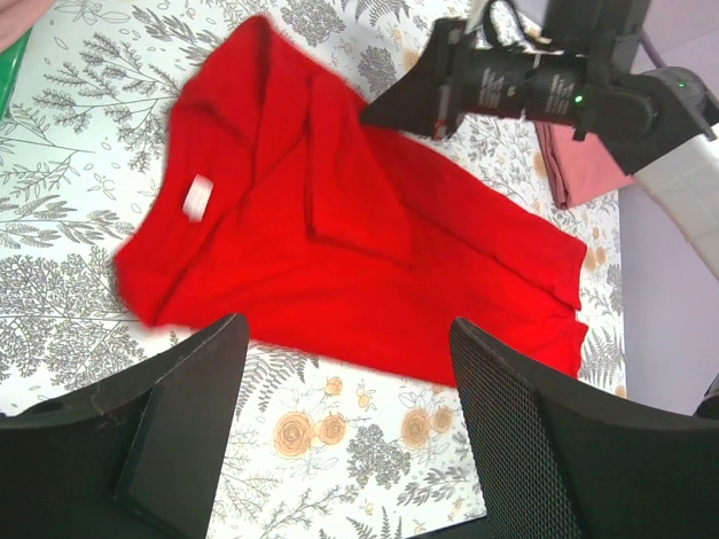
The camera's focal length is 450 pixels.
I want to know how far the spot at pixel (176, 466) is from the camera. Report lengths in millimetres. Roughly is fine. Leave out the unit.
91
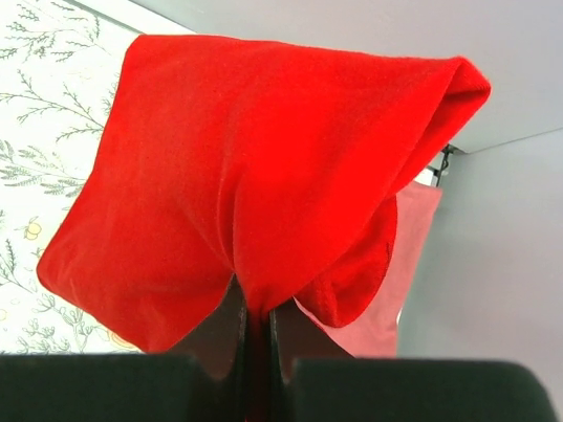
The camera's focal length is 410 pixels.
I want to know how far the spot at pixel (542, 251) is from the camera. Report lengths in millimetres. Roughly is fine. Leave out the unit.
344
